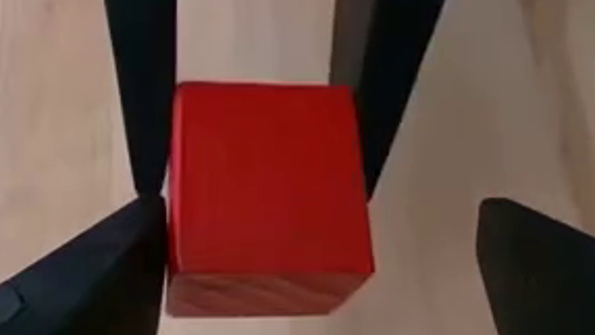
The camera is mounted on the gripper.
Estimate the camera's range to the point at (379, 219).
Roughly 202 millimeters.
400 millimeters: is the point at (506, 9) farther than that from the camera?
no
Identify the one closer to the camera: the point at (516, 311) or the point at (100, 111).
It looks like the point at (516, 311) is nearer.
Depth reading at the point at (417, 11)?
Close to 105 millimeters.
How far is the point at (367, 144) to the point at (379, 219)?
I'd say 92 millimeters.
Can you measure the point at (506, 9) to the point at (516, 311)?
146 millimeters or so.
